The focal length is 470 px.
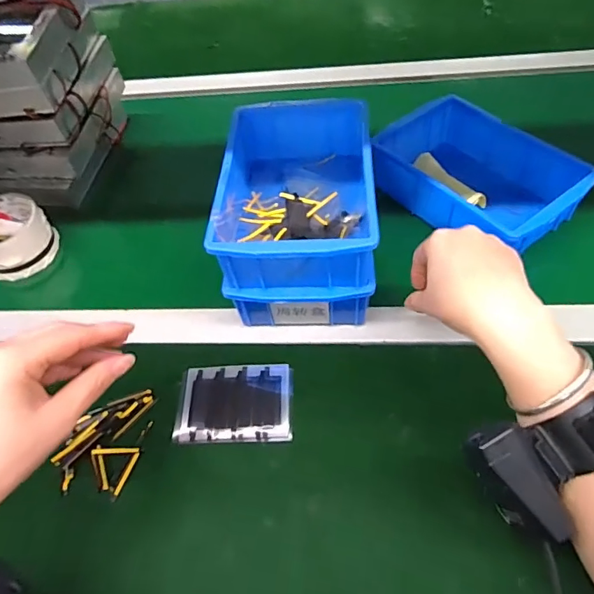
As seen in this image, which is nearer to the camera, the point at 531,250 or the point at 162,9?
the point at 531,250

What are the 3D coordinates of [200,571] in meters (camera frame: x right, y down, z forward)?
(-0.071, 0.203, 0.345)

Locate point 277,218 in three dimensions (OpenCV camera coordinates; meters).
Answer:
(-0.018, -0.074, 0.440)

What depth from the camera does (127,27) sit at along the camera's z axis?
921mm

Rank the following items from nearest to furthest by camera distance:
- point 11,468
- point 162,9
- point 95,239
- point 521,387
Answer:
point 11,468, point 521,387, point 95,239, point 162,9

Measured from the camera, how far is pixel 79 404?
0.945ft

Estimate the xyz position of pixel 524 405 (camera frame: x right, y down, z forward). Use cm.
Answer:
(14.2, 6.7, 29.1)

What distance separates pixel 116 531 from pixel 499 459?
289mm

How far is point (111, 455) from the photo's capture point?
1.301 feet

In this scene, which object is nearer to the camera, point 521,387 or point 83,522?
point 521,387

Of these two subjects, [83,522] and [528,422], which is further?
[83,522]

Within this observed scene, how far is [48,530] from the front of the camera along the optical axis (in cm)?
36.8

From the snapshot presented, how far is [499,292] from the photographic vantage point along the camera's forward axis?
31.0 centimetres

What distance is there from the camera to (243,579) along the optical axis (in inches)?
13.45

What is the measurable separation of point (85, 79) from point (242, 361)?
44.6cm

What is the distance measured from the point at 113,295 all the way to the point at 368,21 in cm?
63.0

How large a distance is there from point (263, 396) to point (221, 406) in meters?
0.038

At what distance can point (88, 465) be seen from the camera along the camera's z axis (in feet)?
1.294

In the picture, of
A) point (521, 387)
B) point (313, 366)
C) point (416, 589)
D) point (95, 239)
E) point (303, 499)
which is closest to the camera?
point (521, 387)

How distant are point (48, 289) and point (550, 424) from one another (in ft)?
1.779

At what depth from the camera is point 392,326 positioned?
446 mm

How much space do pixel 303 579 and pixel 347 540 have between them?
4.2 centimetres

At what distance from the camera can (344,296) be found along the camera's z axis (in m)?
0.409
